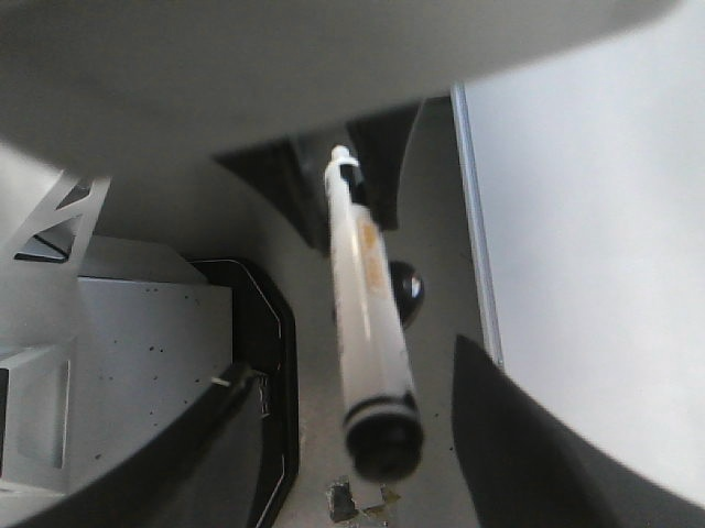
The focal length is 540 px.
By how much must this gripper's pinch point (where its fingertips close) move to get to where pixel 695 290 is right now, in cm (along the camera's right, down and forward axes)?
(19.7, -0.9, 20.0)

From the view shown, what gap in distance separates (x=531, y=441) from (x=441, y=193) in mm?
1102

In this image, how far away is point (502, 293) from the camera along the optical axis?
442 mm

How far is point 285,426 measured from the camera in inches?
38.34

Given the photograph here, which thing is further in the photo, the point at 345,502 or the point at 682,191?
the point at 345,502

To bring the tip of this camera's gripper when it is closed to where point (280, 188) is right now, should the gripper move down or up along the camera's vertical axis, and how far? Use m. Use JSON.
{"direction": "up", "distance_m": 0.048}

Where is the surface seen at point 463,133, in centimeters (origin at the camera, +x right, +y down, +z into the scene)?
(10.1, -10.5, 48.4)

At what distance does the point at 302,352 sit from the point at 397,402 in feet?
3.331

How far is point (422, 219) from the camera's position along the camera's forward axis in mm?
1148

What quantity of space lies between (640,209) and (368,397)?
312 millimetres

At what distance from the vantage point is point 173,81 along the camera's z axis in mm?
79

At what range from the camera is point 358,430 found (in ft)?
0.315

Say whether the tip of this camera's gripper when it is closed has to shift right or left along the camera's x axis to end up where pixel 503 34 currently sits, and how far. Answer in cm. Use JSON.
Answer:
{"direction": "right", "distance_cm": 2.0}

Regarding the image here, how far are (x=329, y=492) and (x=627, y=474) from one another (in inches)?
41.24

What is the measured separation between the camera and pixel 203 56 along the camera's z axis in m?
0.075

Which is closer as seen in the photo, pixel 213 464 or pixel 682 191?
pixel 213 464

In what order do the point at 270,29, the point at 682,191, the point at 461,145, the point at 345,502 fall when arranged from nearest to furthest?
the point at 270,29, the point at 682,191, the point at 461,145, the point at 345,502

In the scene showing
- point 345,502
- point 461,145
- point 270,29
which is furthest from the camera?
point 345,502

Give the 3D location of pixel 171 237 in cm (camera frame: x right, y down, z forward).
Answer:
(-36.9, -3.0, 112.8)

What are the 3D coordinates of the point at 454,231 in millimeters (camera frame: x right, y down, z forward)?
(222, -42, 1144)

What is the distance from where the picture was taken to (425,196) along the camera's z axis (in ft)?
3.793

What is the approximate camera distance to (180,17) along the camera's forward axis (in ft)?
0.240

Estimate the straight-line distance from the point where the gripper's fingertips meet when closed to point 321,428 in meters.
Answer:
0.993

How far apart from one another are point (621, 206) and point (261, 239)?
2.826 ft

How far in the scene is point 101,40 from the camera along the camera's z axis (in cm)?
7.0

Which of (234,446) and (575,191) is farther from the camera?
(575,191)
